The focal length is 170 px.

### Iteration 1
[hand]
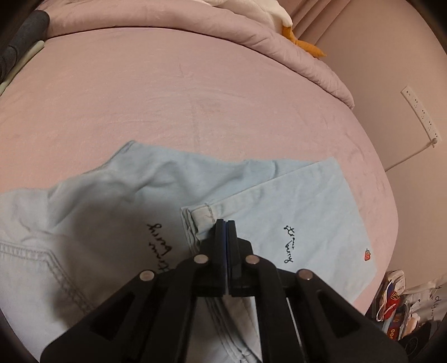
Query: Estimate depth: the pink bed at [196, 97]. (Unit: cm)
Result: Approx. 17 centimetres
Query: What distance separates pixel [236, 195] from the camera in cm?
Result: Approx. 12 centimetres
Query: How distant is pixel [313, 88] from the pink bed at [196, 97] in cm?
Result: Approx. 46 centimetres
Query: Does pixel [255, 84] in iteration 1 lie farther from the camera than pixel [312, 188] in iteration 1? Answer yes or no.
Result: Yes

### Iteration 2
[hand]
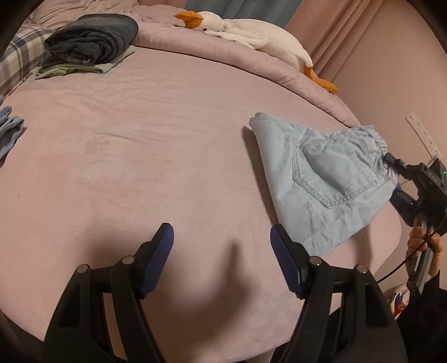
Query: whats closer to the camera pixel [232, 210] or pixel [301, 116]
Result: Pixel [232, 210]

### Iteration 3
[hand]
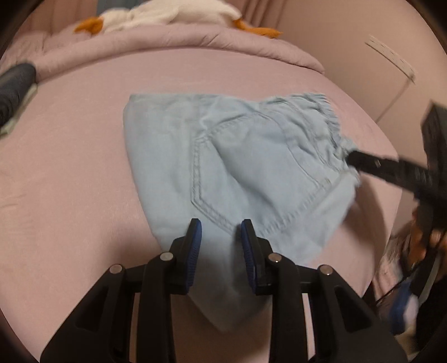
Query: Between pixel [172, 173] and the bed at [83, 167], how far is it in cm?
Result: Approx. 10 centimetres
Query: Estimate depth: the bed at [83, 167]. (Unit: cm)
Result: Approx. 12 centimetres
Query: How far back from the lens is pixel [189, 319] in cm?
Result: Approx. 8 centimetres
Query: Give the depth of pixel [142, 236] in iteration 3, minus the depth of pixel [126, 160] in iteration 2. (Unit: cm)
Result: -5 centimetres
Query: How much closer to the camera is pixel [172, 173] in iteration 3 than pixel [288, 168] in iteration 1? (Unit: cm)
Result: 4 centimetres
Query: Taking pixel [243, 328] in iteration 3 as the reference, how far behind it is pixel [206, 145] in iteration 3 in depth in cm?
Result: Approx. 5 centimetres
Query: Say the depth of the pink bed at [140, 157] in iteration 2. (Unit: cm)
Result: Approx. 17 centimetres
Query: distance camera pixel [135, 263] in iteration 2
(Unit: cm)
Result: Approx. 7 centimetres
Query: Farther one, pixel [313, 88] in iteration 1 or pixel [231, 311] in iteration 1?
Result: Pixel [313, 88] in iteration 1
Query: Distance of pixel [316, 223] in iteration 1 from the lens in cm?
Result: Approx. 15 centimetres
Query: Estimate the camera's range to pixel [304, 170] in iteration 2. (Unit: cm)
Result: Approx. 21 centimetres
